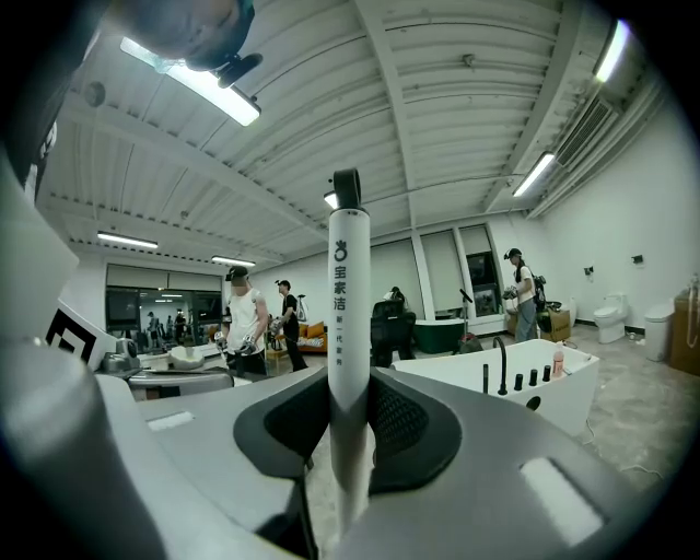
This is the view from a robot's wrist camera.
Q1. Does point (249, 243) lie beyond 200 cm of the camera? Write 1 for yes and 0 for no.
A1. 1

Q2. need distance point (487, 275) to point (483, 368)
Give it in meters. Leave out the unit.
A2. 3.534

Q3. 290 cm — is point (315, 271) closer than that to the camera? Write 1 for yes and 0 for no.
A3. 0

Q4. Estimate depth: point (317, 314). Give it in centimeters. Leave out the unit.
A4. 432.8

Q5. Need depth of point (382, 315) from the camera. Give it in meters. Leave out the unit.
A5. 1.521

